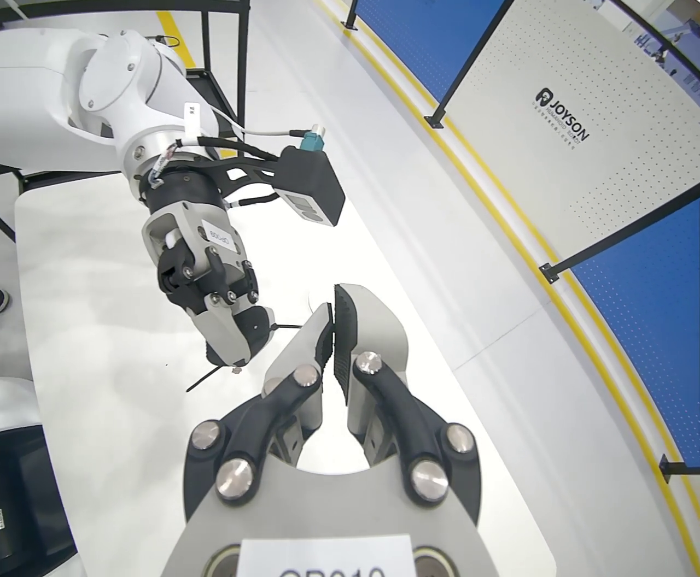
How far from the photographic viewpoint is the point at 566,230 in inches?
63.16

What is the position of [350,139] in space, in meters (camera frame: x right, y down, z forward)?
(0.079, -0.941, 1.631)

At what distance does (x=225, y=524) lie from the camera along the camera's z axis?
0.171ft

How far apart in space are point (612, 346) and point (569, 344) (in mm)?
391

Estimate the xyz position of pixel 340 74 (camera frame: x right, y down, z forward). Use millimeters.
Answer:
(22, -1631, 1919)

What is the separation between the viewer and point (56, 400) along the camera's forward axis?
1.024ft

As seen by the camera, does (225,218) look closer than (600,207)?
Yes

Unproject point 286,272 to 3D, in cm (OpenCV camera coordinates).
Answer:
(-9.4, -2.8, 48.0)

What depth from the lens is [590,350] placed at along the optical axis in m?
1.561

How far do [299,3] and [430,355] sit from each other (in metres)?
3.364

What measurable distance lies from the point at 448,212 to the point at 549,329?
3.022 feet

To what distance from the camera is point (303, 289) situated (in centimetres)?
47.6

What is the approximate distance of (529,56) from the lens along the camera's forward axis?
4.374 feet

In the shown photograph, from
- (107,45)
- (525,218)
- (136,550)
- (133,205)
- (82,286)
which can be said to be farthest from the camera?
(525,218)

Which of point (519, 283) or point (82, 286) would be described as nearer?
point (82, 286)

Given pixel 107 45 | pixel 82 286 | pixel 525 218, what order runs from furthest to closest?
1. pixel 525 218
2. pixel 82 286
3. pixel 107 45

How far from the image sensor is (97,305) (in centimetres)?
37.0

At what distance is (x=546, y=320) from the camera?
1.541 m

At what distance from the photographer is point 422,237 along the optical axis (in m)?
1.475

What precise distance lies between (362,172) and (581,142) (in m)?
1.235

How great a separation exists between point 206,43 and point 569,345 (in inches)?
90.30

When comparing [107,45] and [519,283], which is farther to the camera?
[519,283]

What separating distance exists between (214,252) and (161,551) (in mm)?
356
